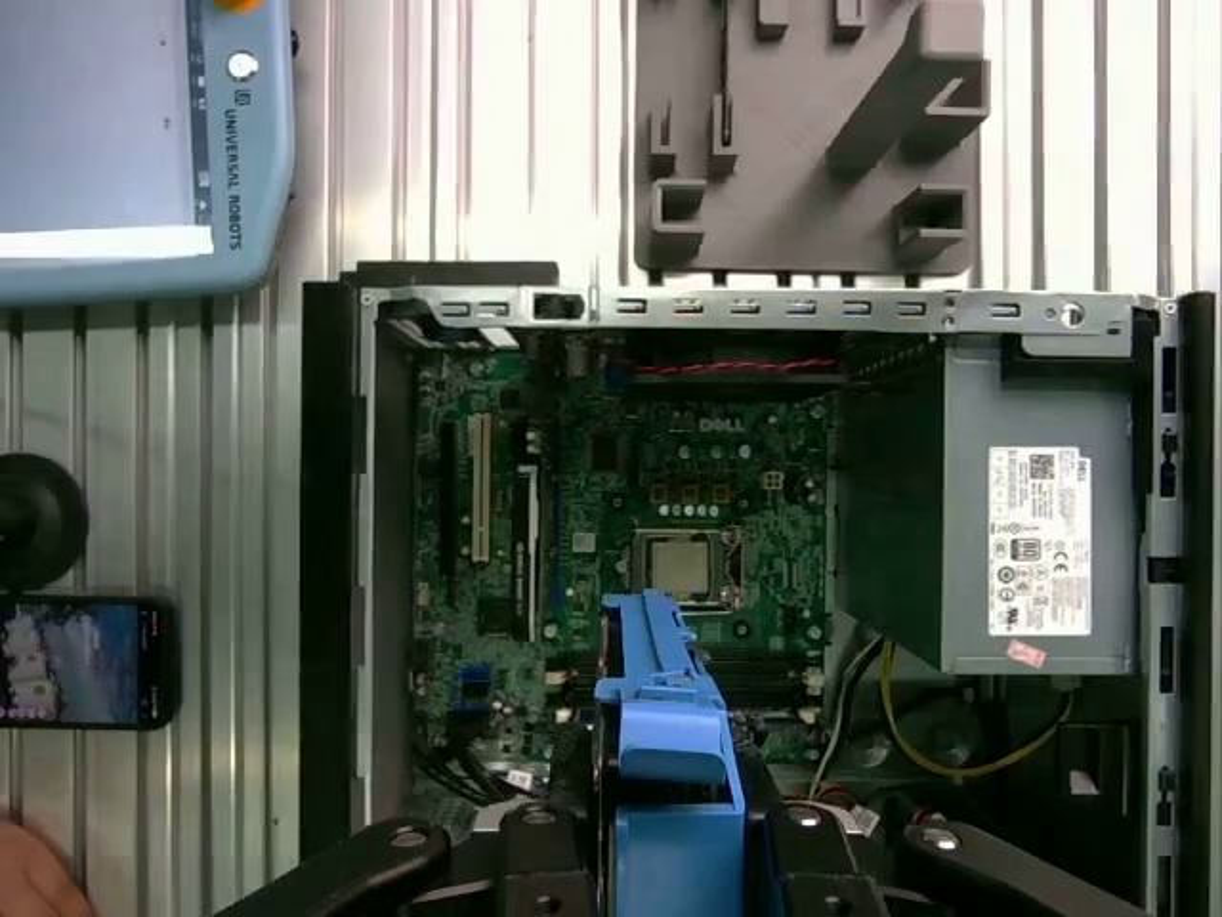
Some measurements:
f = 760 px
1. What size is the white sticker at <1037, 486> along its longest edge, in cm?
7.7 centimeters
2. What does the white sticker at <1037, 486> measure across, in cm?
4.1 centimeters
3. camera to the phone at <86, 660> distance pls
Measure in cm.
45.0 centimeters
